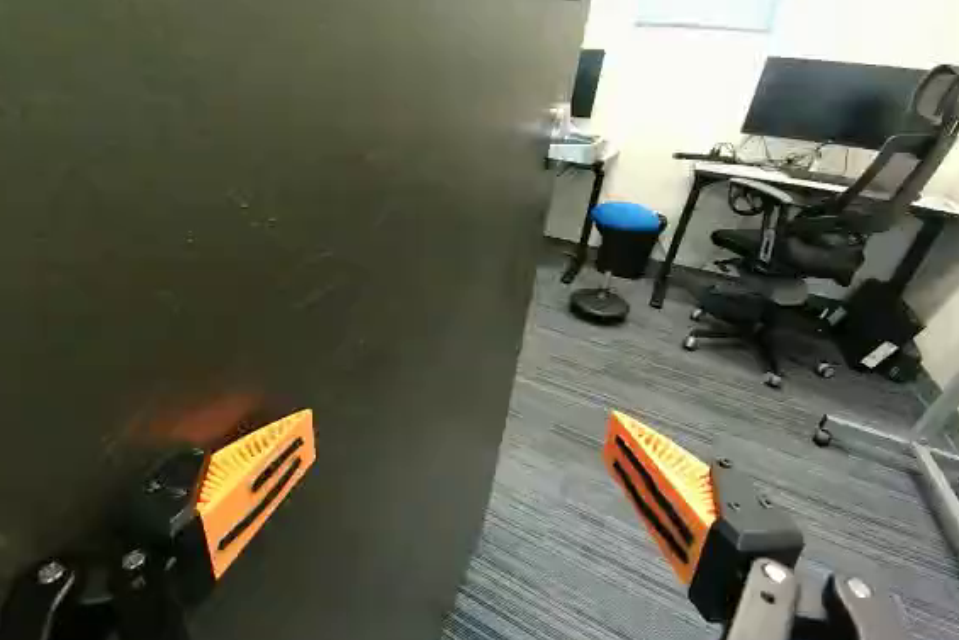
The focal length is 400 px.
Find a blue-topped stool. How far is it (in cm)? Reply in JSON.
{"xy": [628, 228], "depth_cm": 188.5}
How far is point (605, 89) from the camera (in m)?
2.576
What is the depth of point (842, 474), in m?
1.374
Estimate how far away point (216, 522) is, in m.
0.124
